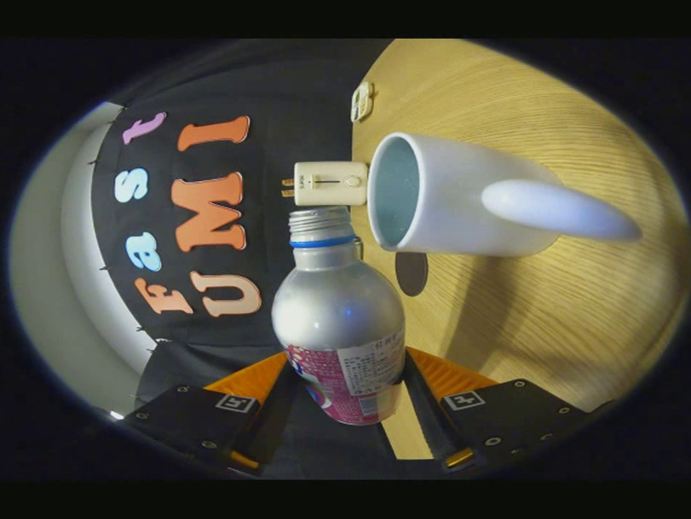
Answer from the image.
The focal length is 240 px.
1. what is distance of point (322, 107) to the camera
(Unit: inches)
approximately 26.0 inches
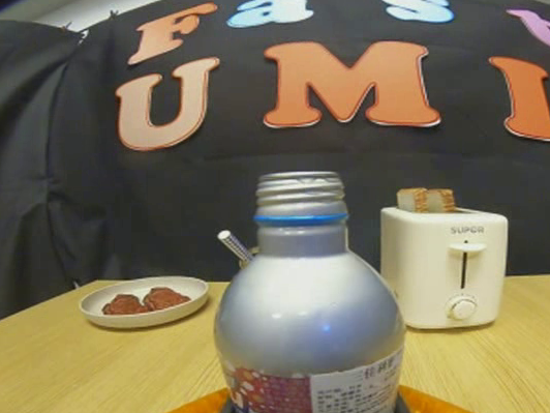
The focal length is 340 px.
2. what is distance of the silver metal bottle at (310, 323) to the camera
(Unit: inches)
approximately 3.5 inches
